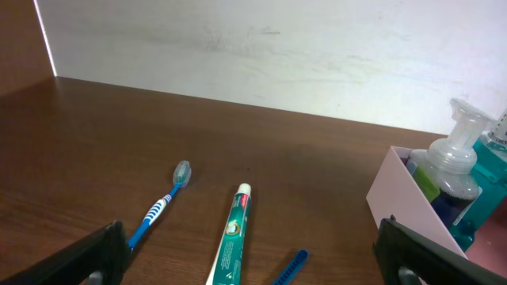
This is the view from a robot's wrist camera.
Q: Suppose the blue bottle seen at (488, 172) is pushed on its left side, camera view. Does it slide toward the teal Colgate toothpaste tube?
A: no
Q: For someone standing behind the camera and facing the same way, is the blue bottle seen at (488, 172) to their right or left of the teal Colgate toothpaste tube?
A: right
Q: Would a line sliding down from the top of the photo reach the blue bottle seen at (488, 172) before the teal Colgate toothpaste tube?
A: yes
